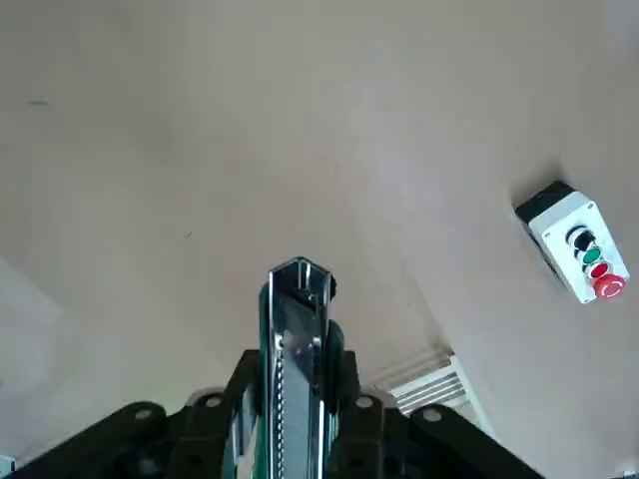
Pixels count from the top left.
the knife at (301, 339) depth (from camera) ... 136 mm
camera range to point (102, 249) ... 488 mm
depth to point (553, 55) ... 425 mm
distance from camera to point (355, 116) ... 436 mm
